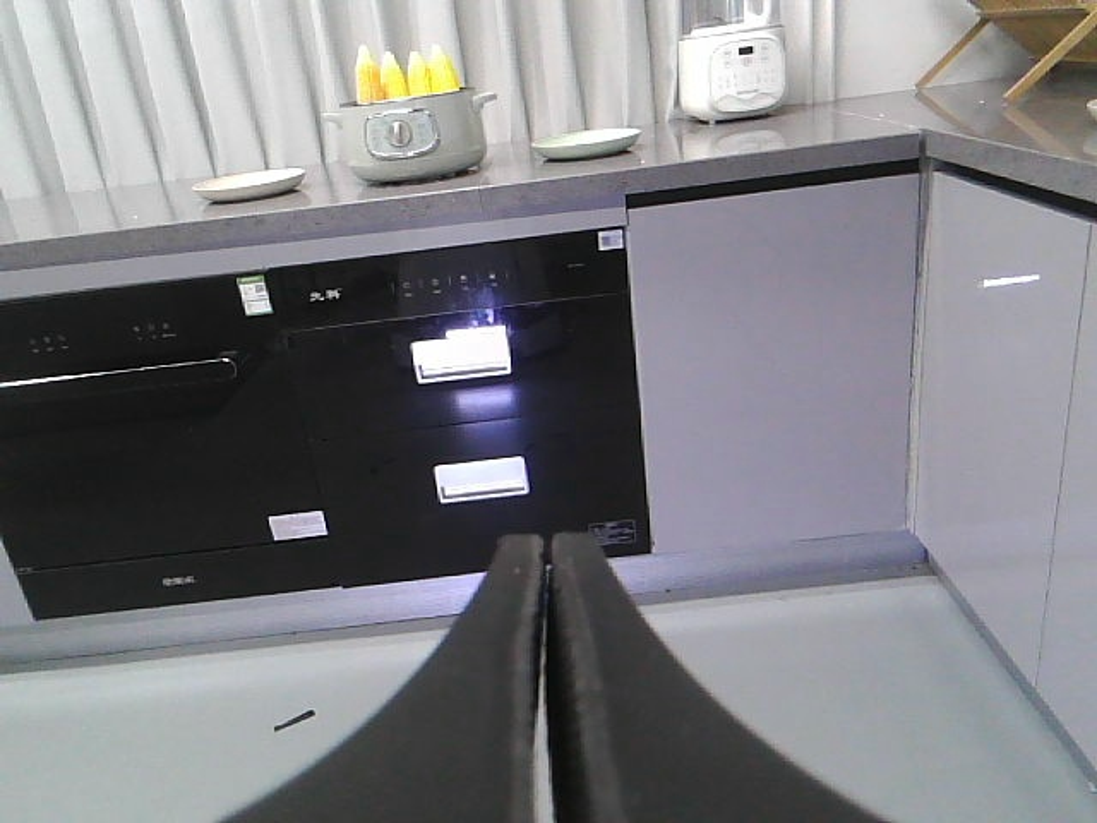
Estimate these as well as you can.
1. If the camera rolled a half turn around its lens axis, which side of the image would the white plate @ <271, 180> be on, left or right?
right
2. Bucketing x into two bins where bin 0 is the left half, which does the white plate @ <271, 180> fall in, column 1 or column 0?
column 0
